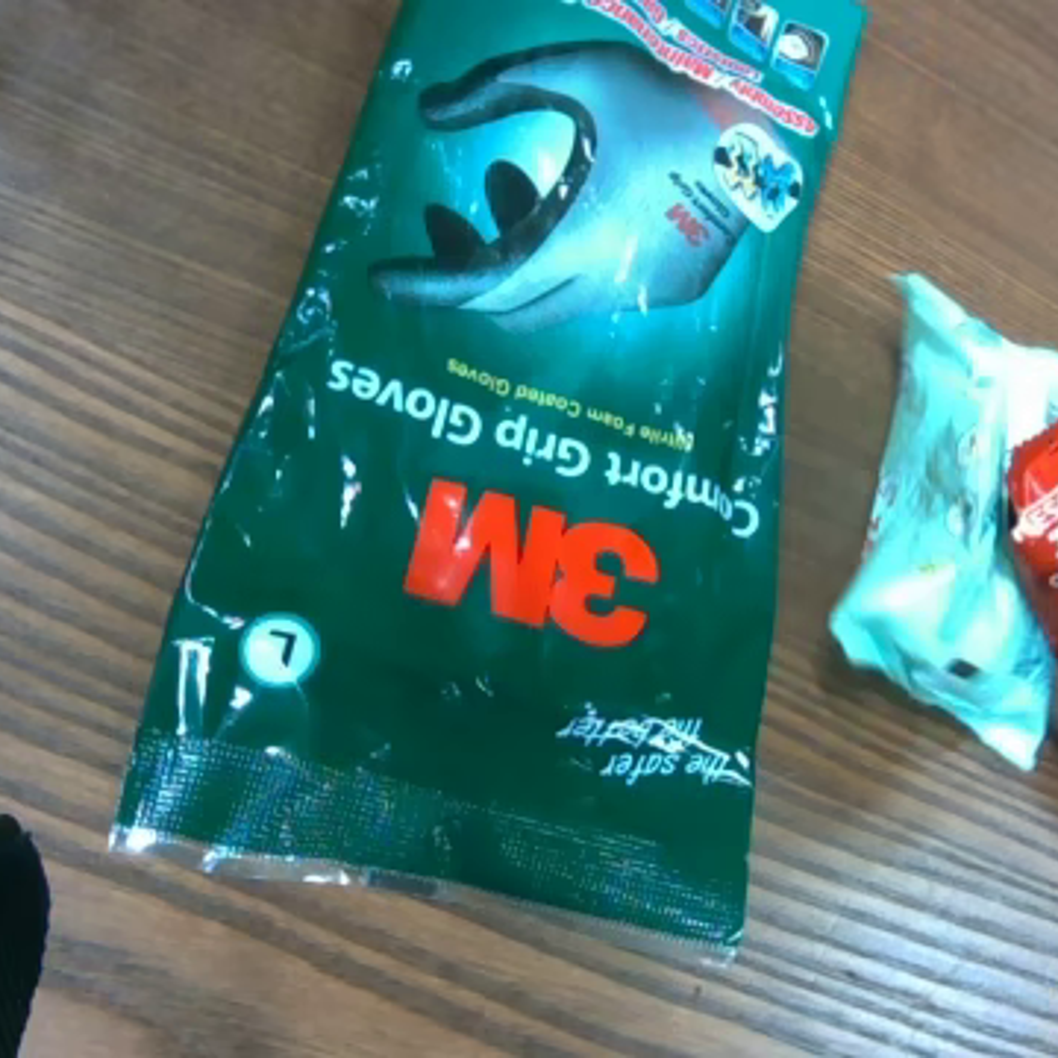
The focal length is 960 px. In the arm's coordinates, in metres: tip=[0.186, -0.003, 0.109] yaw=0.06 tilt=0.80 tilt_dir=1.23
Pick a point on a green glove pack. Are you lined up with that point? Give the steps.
Green glove pack: at (451, 718)
Going straight down, the gripper lands at: (367, 825)
Offset right in the image ≈ 0.016 m
Offset up in the image ≈ 0.023 m
Image right, in the arm's axes = (cos(yaw), sin(yaw)) = (cos(0.06), sin(0.06)) = (0.998, 0.060)
Image up, in the arm's axes = (-sin(yaw), cos(yaw)) = (-0.060, 0.998)
Move = offset right × image right + offset up × image up = 0.016 × (0.998, 0.060) + 0.023 × (-0.060, 0.998) = (0.015, 0.024) m
New position = tip + move = (0.186, -0.003) + (0.015, 0.024) = (0.201, 0.021) m
Length of the move = √(0.015² + 0.024²) = 0.028 m
Lined up (within 0.02 m)? 0.028 ≥ 0.02, so no
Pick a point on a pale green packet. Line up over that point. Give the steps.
Pale green packet: at (936, 627)
Going straight down, the gripper lands at: (367, 825)
Offset right in the image ≈ 0.140 m
Offset up in the image ≈ 0.049 m
Image right, in the arm's axes = (cos(yaw), sin(yaw)) = (cos(0.06), sin(0.06)) = (0.998, 0.060)
Image up, in the arm's axes = (-sin(yaw), cos(yaw)) = (-0.060, 0.998)
Move = offset right × image right + offset up × image up = 0.140 × (0.998, 0.060) + 0.049 × (-0.060, 0.998) = (0.137, 0.057) m
New position = tip + move = (0.186, -0.003) + (0.137, 0.057) = (0.323, 0.054) m
Length of the move = √(0.137² + 0.057²) = 0.148 m
Lined up before the move (within 0.02 m)? 0.148 ≥ 0.02, so no
